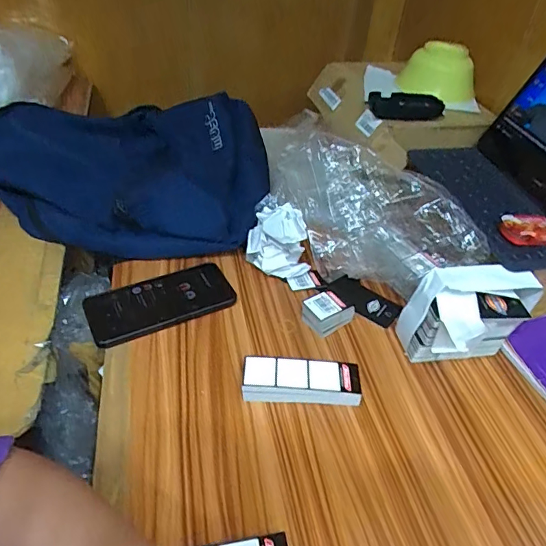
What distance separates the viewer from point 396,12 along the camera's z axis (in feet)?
3.565

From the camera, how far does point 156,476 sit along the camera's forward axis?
411 mm

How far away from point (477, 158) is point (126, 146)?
0.576m

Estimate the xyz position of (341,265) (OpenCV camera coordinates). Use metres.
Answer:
(0.083, -0.009, 0.551)

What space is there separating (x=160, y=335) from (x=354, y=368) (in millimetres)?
221

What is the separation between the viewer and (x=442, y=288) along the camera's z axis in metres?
0.477

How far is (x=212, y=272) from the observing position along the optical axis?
0.587m

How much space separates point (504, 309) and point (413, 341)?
0.345 feet

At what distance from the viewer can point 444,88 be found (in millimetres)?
765

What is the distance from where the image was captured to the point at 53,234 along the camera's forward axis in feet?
2.035

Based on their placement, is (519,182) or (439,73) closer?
(519,182)

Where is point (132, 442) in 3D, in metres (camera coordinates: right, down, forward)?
(-0.134, 0.160, 0.428)

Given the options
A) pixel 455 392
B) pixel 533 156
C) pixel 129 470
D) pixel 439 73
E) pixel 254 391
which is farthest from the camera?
pixel 439 73

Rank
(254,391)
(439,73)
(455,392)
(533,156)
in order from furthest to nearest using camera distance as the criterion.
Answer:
1. (439,73)
2. (533,156)
3. (455,392)
4. (254,391)

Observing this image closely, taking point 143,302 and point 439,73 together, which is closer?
point 143,302

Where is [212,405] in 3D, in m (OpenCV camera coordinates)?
(-0.061, 0.135, 0.459)

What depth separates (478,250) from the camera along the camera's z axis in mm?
509

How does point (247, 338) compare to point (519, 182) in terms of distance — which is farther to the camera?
point (519, 182)

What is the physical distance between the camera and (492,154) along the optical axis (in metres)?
0.675

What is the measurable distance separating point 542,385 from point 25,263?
2.133ft

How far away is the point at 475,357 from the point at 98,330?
437 millimetres

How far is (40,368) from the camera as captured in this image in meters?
0.472

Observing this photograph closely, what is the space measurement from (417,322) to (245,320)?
200mm
